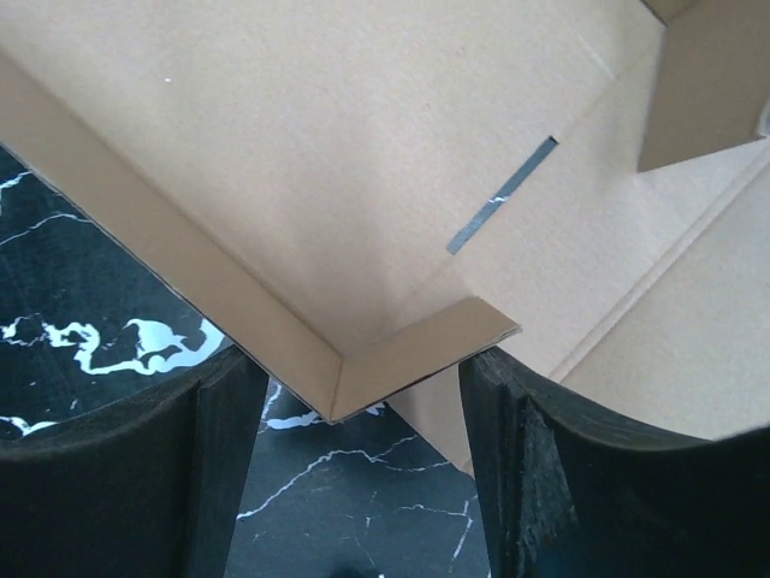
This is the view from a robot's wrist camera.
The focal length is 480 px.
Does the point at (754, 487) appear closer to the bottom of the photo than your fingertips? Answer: yes
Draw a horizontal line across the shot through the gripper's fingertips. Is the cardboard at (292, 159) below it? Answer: no
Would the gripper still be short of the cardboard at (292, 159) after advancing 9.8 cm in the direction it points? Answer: no
